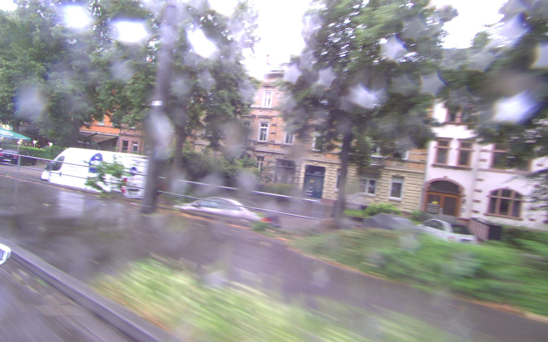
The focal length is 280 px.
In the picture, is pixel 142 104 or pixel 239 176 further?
pixel 239 176

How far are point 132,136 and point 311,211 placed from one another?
92.1ft

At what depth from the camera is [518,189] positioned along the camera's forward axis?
22513mm

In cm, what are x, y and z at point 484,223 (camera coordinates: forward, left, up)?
(1883, -1396, -287)

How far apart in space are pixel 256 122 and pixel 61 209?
2555cm

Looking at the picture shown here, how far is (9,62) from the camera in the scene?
55.3 ft

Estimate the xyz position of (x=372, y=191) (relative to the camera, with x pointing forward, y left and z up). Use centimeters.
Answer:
(3195, -1103, -135)

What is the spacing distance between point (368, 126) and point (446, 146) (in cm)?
2081

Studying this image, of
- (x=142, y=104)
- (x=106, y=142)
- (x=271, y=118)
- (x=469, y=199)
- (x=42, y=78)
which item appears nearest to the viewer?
(x=142, y=104)

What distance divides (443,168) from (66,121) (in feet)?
97.5

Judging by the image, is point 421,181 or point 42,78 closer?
point 42,78

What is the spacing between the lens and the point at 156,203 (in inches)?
289

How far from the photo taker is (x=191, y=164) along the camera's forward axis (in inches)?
1015

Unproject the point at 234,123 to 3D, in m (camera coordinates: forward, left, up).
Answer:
(19.89, 2.88, 3.77)

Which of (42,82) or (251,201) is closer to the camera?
(42,82)

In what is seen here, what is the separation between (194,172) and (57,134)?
1077cm

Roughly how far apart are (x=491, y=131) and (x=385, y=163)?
47.0ft

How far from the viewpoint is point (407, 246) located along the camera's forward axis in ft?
16.1

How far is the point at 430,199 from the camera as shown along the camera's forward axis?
25262 mm

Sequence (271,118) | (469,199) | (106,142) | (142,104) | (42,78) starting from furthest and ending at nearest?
(106,142) → (271,118) → (469,199) → (42,78) → (142,104)

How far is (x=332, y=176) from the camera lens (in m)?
28.2

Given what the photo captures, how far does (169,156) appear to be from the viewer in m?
26.6

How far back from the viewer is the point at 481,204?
23.4 metres
